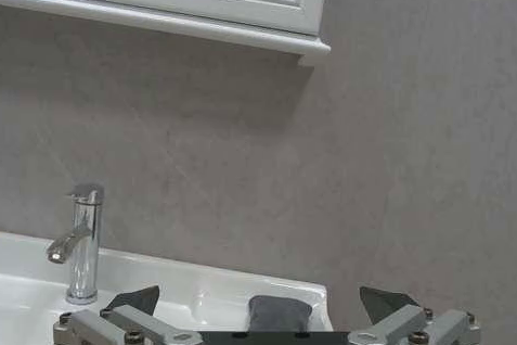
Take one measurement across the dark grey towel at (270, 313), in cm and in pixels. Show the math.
True size ≈ 8.9 cm
Edges: (250, 313), (308, 315)
Apparent size = √((308 − 250)² + (315 − 313)²) = 58 px
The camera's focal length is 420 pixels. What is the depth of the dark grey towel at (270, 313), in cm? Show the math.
Distance from the camera = focal length × true size / apparent size = 420 × 8.9 / 58 = 64.4 cm
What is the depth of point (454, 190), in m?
0.702
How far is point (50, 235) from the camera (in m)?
0.725
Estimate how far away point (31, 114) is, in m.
0.691
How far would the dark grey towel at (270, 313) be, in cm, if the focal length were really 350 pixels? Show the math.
Distance from the camera = focal length × true size / apparent size = 350 × 8.9 / 58 = 53.7 cm
